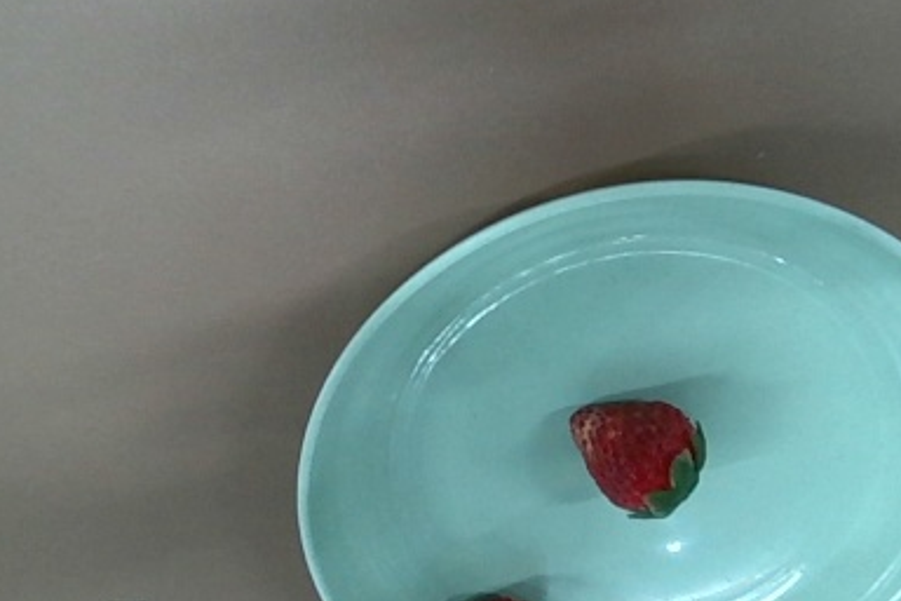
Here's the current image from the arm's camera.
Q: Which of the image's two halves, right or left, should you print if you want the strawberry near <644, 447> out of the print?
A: Left.
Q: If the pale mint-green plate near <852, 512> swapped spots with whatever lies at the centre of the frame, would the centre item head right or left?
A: Right.
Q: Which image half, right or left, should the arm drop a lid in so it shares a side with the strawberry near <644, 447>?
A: Right.
